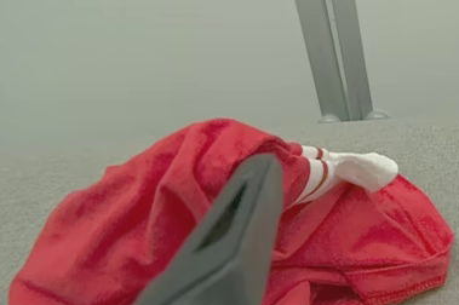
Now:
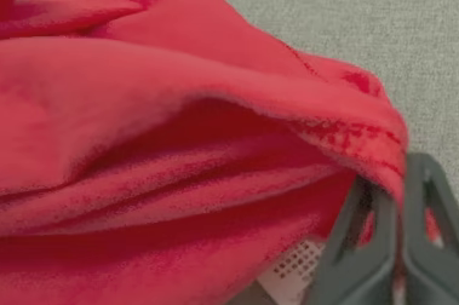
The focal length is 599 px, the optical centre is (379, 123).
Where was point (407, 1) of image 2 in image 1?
out of view
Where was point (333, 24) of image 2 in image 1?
out of view
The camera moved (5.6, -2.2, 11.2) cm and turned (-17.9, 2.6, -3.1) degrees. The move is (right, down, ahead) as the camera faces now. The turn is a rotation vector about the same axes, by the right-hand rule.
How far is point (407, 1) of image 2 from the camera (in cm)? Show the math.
In image 1: out of view, so can't triangulate
Estimated depth ≈ 27.5 cm
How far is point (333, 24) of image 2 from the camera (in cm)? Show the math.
In image 1: out of view, so can't triangulate
Estimated depth ≈ 26.5 cm
